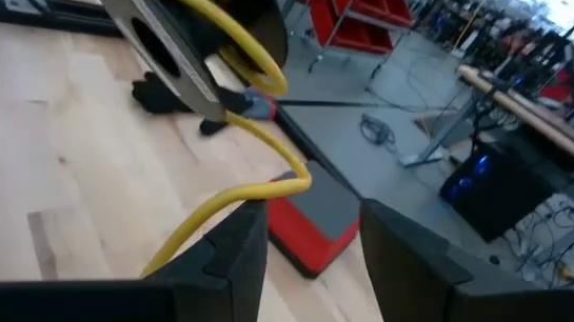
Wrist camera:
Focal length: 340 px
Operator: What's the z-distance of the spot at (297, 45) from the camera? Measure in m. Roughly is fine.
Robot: Looks like 3.41 meters.
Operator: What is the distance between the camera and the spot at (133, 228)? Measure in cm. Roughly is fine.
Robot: Close to 32 centimeters.
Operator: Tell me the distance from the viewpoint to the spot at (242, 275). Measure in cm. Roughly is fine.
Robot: The spot at (242, 275) sits about 7 centimeters away.
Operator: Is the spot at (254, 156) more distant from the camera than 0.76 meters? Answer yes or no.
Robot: no
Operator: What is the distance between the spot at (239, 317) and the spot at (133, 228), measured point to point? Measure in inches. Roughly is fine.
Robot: It comes to 11 inches.
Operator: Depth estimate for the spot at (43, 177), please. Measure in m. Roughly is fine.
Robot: That's 0.31 meters.
